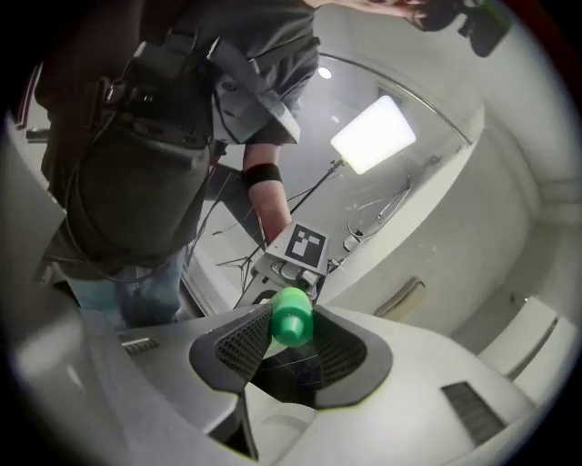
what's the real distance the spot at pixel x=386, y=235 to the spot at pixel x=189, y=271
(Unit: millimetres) Around 1446 millimetres
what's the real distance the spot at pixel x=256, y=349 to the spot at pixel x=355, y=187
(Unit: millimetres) Around 1189 millimetres
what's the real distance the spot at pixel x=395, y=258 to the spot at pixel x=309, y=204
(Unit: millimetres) Around 919 millimetres
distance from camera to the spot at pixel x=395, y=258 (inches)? Around 16.7 inches
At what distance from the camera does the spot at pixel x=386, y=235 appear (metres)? Around 0.608 metres
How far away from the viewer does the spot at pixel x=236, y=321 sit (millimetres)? Around 71 millimetres
